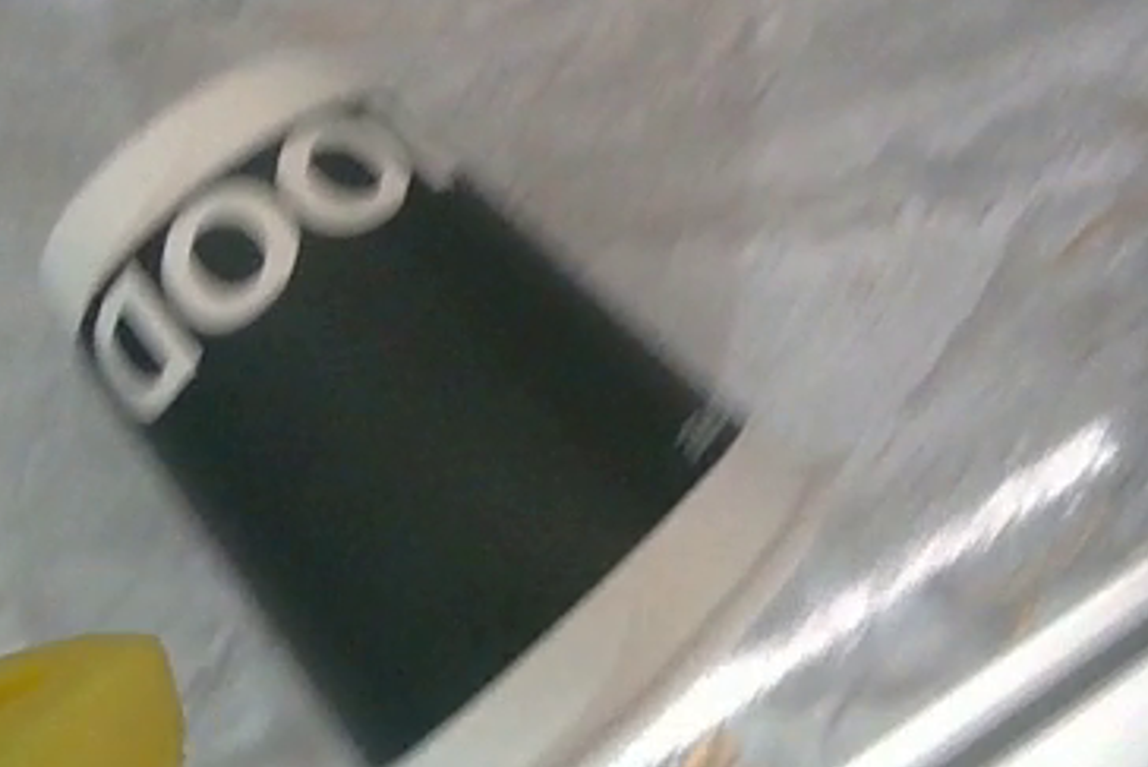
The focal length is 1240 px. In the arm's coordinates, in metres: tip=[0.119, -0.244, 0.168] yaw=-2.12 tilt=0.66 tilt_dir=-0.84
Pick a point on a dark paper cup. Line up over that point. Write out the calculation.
Dark paper cup: pixel (493, 519)
Going straight down, the gripper lands at: (559, 603)
Error right in the image ≈ -0.009 m
Error up in the image ≈ 0.011 m
Image right, in the arm's axes = (cos(yaw), sin(yaw)) = (cos(-2.12), sin(-2.12)) = (-0.522, -0.853)
Image up, in the arm's axes = (-sin(yaw), cos(yaw)) = (0.853, -0.522)
Move = error right × image right + error up × image up = -0.009 × (-0.522, -0.853) + 0.011 × (0.853, -0.522) = (0.014, 0.002) m
New position = tip + move = (0.119, -0.244) + (0.014, 0.002) = (0.133, -0.242) m
Length of the move = √(0.014² + 0.002²) = 0.014 m
Lined up already (within 0.02 m)? 0.014 < 0.02, so yes
